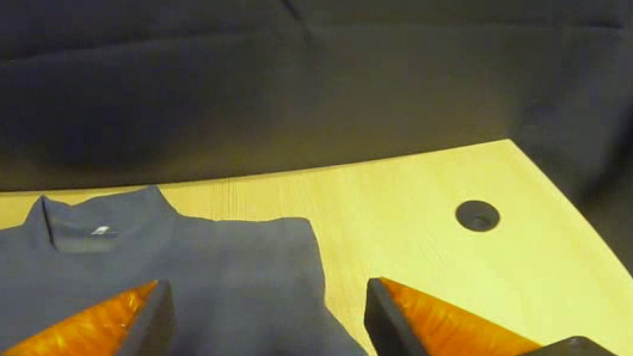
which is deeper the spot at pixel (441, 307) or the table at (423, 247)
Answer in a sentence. Comparing the spot at pixel (441, 307) with the table at (423, 247), the object at greater depth is the table at (423, 247).
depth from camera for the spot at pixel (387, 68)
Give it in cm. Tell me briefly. The depth of the spot at pixel (387, 68) is 36.6 cm.
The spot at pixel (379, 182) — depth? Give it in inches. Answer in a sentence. The camera is separated from the spot at pixel (379, 182) by 18.6 in.
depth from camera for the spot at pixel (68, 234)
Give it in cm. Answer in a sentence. The distance between the lens and the spot at pixel (68, 234) is 37.5 cm.
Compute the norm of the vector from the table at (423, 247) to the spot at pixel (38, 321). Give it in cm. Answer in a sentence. The distance from the table at (423, 247) to the spot at pixel (38, 321) is 39.8 cm.
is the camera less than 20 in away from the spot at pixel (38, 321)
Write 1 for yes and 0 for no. 1
